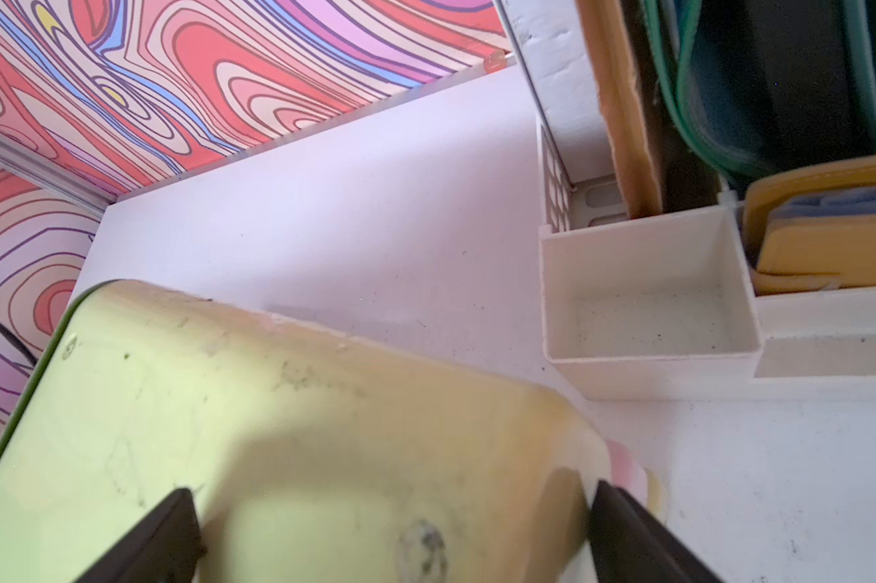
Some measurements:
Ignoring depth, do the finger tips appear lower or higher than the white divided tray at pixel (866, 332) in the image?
Lower
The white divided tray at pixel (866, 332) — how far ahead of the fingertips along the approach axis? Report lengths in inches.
Around 4.6 in
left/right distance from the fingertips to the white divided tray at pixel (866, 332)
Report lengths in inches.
Right 8.6 in
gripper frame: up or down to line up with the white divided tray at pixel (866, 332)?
Down
